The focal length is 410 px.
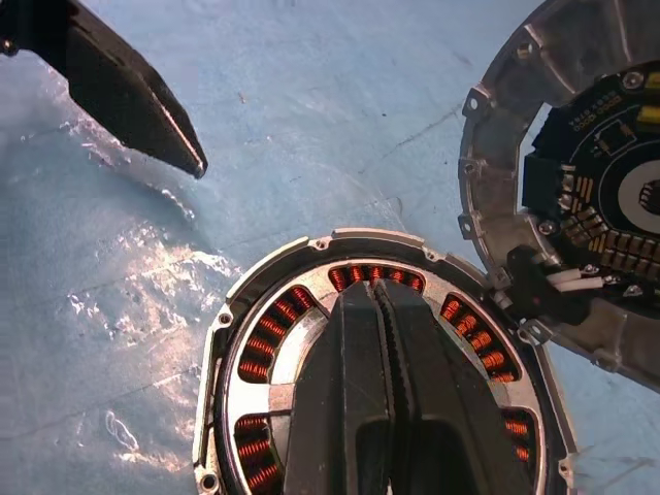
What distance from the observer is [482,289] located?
11.7 centimetres

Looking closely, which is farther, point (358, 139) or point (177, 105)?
point (358, 139)

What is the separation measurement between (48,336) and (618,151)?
0.516ft

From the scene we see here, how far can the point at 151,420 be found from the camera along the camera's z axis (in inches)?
4.54

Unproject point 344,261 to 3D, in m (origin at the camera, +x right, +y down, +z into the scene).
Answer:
(0.006, 0.004, 0.116)

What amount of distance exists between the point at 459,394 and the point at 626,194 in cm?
6.4

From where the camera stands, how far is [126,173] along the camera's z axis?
0.506ft

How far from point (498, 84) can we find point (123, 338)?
0.417ft

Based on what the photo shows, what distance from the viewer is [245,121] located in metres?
0.18

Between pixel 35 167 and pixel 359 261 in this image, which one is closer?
pixel 359 261

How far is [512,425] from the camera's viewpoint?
102 millimetres

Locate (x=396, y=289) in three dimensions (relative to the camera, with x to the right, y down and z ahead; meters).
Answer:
(0.017, 0.010, 0.098)

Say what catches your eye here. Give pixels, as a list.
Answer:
- spoked rotor (309,345)

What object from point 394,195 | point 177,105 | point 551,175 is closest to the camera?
point 551,175

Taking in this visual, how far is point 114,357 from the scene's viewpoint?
4.77 inches

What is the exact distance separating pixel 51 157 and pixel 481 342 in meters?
0.16

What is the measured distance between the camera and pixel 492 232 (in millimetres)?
116

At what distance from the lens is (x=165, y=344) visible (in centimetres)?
12.6
